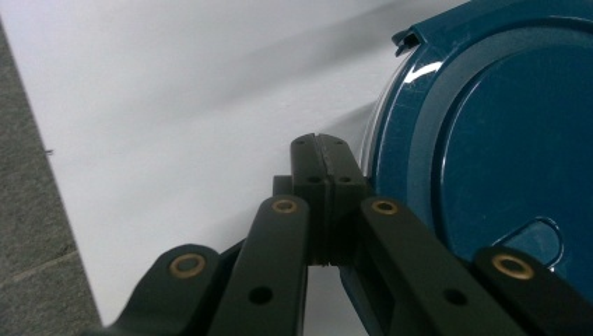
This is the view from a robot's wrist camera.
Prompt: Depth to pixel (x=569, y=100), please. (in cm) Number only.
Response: 10.9

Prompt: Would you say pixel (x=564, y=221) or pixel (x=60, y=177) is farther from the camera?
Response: pixel (x=60, y=177)

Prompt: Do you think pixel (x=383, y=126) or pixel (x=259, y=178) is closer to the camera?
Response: pixel (x=383, y=126)

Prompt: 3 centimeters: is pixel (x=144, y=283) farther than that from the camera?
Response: yes

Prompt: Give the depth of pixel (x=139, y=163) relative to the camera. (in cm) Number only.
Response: 14.0

